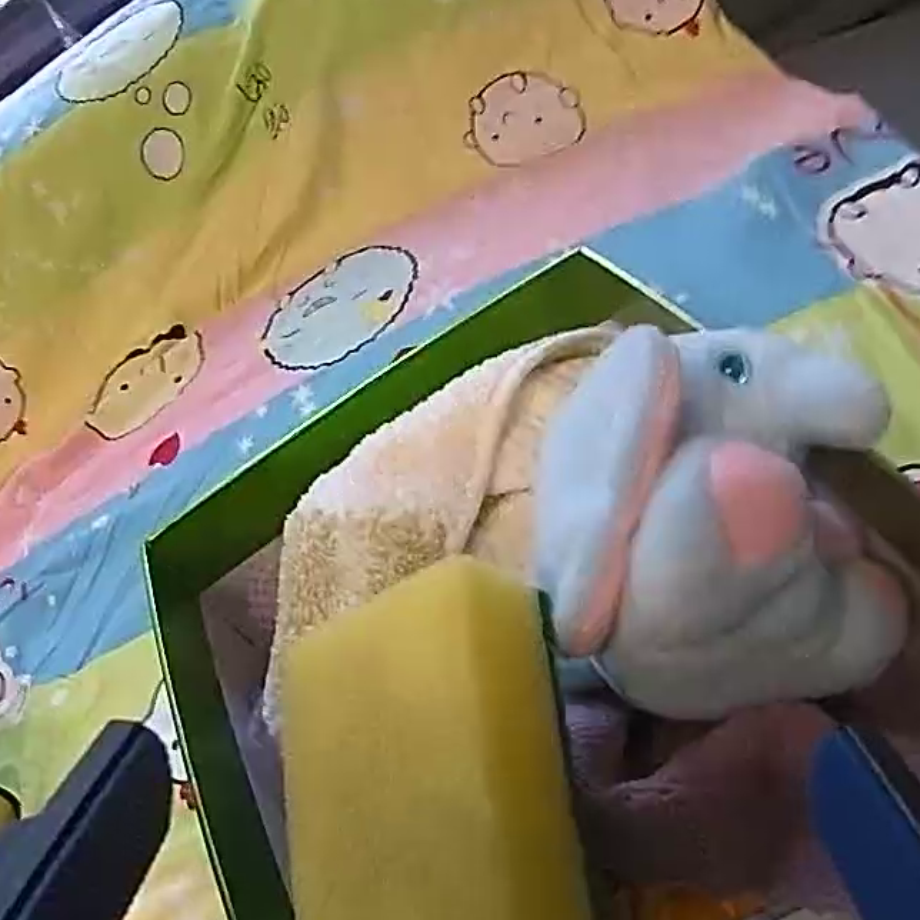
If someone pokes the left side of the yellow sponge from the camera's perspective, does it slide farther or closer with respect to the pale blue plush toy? closer
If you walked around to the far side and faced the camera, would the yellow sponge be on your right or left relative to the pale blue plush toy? right
